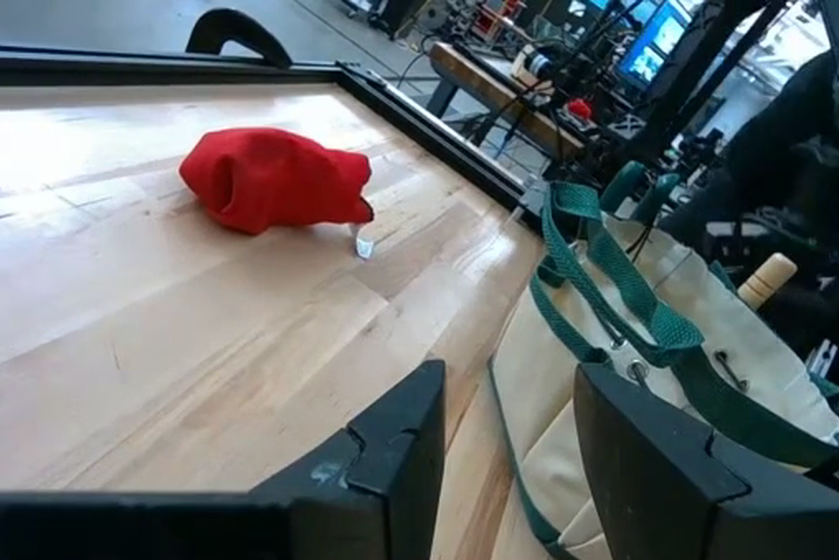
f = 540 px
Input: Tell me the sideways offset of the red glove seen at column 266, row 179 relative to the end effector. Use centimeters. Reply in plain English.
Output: The left/right displacement of the red glove seen at column 266, row 179 relative to the tool tip is 13.8 cm left.
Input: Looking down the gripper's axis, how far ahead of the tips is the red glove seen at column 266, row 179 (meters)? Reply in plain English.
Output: Counting only the direction the gripper points, the red glove seen at column 266, row 179 is ahead of the jaw tips by 0.255 m.
